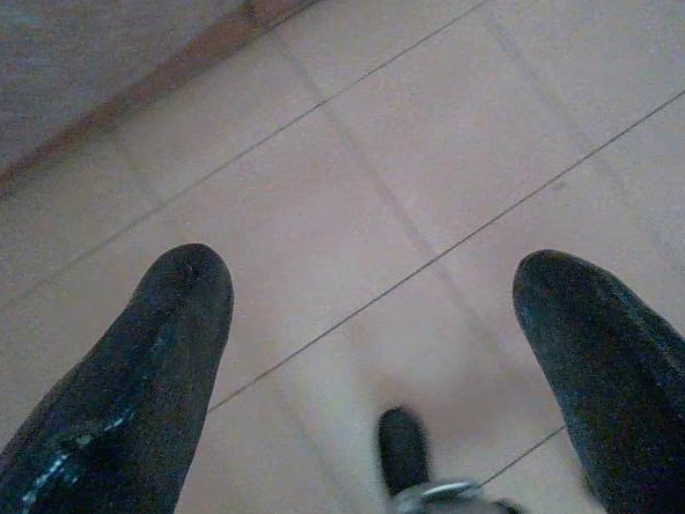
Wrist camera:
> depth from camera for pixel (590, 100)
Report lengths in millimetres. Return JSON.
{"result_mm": 694}
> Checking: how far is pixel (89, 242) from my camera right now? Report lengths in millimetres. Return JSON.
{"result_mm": 747}
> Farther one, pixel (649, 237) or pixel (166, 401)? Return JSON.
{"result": "pixel (649, 237)"}
